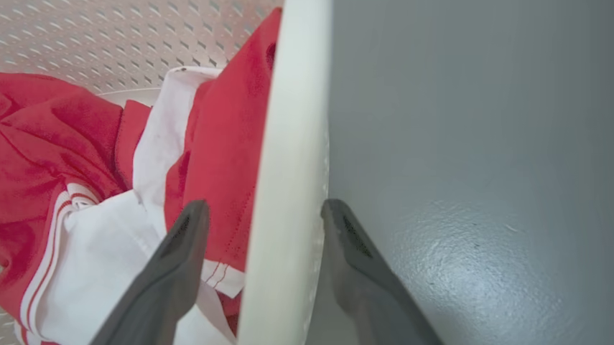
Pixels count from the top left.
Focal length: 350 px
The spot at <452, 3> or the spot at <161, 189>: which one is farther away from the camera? When the spot at <452, 3> and the spot at <161, 189> are compared by camera distance, the farther is the spot at <452, 3>.
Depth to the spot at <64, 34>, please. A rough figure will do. The distance from the camera to the spot at <64, 34> comes out to 20 cm.
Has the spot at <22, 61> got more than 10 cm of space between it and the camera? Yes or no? Yes.
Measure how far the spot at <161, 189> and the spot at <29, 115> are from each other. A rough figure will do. In the real scene, the spot at <161, 189> and the spot at <29, 115> are separated by 10 cm, point to point.
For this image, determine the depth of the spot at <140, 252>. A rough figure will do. The spot at <140, 252> lies at roughly 18 cm from the camera.
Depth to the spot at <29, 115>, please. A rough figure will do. The spot at <29, 115> appears at a camera distance of 19 cm.
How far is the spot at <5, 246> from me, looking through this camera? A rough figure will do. The camera is separated from the spot at <5, 246> by 18 cm.
